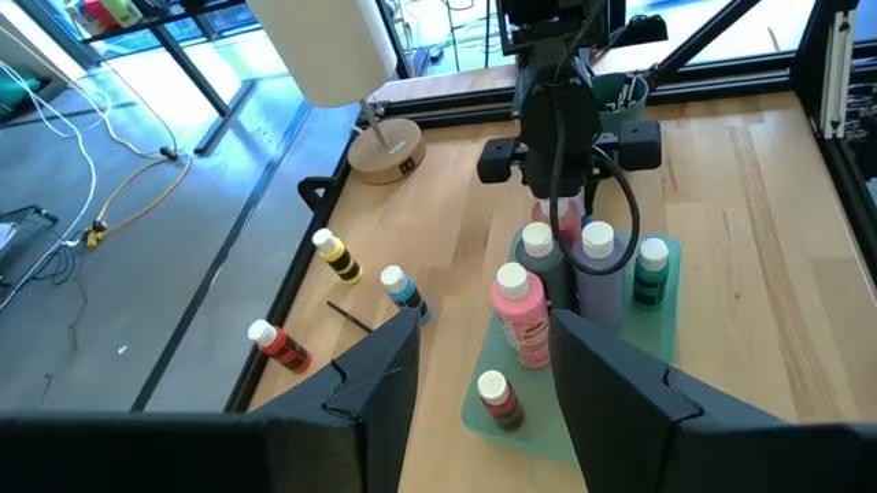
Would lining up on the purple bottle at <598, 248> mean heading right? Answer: Yes.
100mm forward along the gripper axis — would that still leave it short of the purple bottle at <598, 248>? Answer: Yes.
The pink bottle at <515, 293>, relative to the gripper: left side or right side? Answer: Right.
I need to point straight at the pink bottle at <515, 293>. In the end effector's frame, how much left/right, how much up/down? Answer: 54mm to the right, 116mm down.
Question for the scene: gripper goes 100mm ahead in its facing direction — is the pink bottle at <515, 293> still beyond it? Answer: Yes.
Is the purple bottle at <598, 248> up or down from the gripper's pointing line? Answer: Down.
